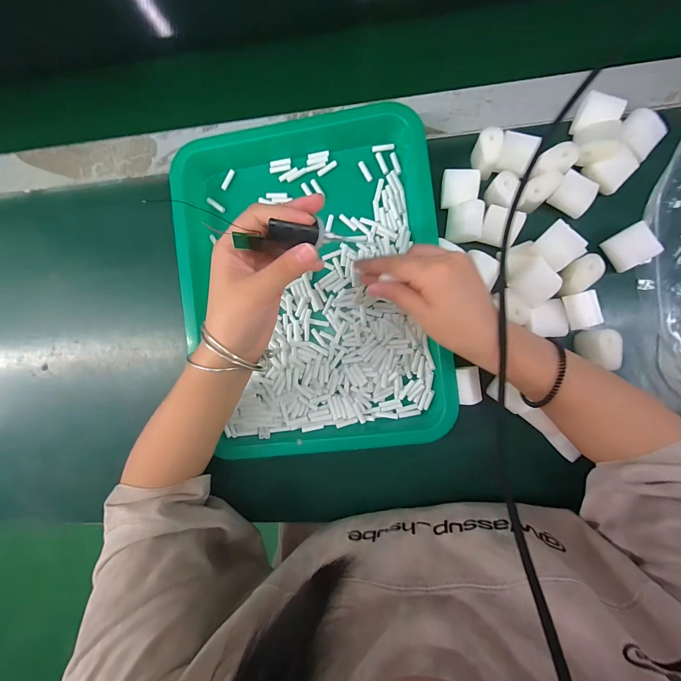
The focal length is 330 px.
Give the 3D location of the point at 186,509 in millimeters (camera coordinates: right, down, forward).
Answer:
(-133, 147, 284)

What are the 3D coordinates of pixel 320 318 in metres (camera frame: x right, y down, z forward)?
(-0.021, -0.023, 0.349)

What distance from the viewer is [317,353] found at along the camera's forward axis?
13.62 inches

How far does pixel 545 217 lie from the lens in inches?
12.62

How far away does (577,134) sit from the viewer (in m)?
0.31

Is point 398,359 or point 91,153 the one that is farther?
point 91,153

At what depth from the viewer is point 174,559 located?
0.25 metres

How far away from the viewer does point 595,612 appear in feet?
0.61

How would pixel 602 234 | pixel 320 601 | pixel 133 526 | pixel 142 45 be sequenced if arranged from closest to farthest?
pixel 320 601 → pixel 133 526 → pixel 602 234 → pixel 142 45

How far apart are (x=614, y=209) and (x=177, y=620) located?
495mm

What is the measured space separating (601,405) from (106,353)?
491 mm

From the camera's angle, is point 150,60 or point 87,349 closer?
point 87,349

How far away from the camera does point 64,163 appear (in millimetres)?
395

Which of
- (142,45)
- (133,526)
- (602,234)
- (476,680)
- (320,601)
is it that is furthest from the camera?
(142,45)

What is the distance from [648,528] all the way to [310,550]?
0.25 metres

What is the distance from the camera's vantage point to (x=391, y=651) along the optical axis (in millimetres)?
189

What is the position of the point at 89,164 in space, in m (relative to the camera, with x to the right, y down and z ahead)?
(-0.297, -0.208, 0.389)

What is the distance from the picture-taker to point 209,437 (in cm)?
29.2

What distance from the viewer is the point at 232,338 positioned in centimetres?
22.8

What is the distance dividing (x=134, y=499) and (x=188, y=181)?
312 millimetres

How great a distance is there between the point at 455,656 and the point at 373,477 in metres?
0.20

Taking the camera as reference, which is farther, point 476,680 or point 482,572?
point 482,572

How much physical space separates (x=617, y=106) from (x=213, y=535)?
1.795ft
